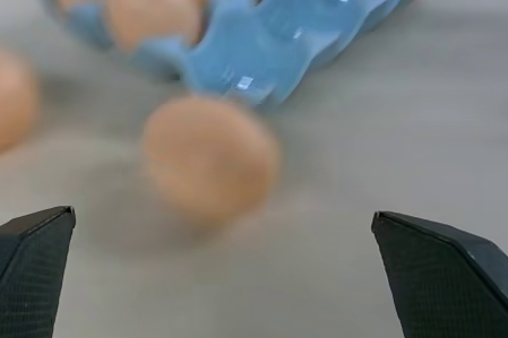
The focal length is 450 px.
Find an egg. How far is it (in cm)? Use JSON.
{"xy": [212, 155], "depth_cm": 14.0}
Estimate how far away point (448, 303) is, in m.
0.07
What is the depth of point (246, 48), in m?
0.20
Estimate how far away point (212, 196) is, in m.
0.14
